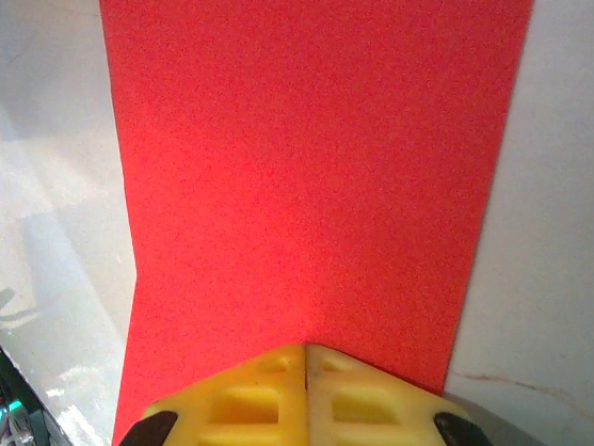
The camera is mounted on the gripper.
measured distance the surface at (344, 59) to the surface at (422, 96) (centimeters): 1.5
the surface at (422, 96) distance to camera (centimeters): 6.0
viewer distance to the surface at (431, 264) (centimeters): 6.8
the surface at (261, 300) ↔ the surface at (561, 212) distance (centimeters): 6.6
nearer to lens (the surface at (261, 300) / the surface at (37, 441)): surface at (261, 300)
